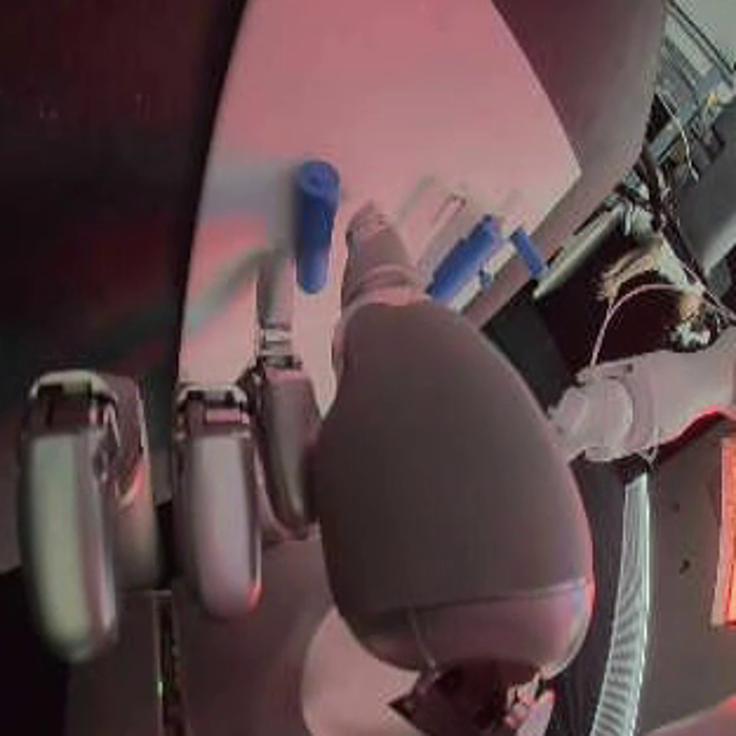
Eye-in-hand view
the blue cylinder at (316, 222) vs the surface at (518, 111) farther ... surface at (518, 111)
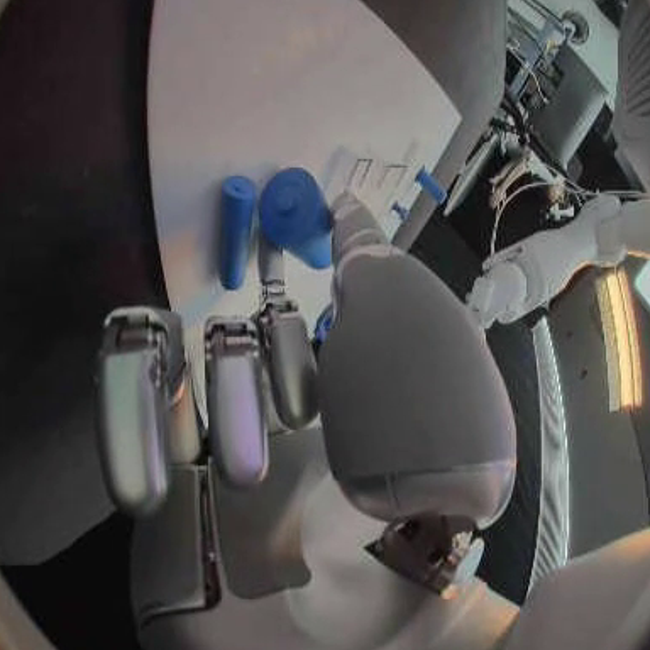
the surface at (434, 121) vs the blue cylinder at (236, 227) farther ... surface at (434, 121)
